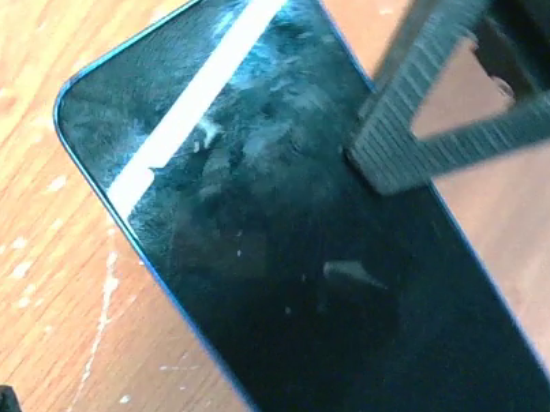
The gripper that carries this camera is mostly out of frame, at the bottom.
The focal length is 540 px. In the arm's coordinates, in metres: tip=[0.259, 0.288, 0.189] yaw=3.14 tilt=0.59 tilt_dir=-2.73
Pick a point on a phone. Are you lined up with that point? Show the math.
Phone: pixel (344, 303)
Going straight down, the gripper lands at: (195, 324)
Gap right in the image ≈ 0.035 m
Gap up in the image ≈ 0.003 m
Image right, in the arm's axes = (cos(yaw), sin(yaw)) = (cos(3.14), sin(3.14)) = (-1.000, 0.002)
Image up, in the arm's axes = (-sin(yaw), cos(yaw)) = (-0.002, -1.000)
Move = gap right · image right + gap up · image up = 0.035 · (-1.000, 0.002) + 0.003 · (-0.002, -1.000) = (-0.035, -0.003) m
Goal = tip + move = (0.259, 0.288) + (-0.035, -0.003) = (0.224, 0.285) m
Length of the move = √((-0.035)² + (-0.003)²) = 0.035 m
Lined up (within 0.02 m)? 0.035 ≥ 0.02, so no
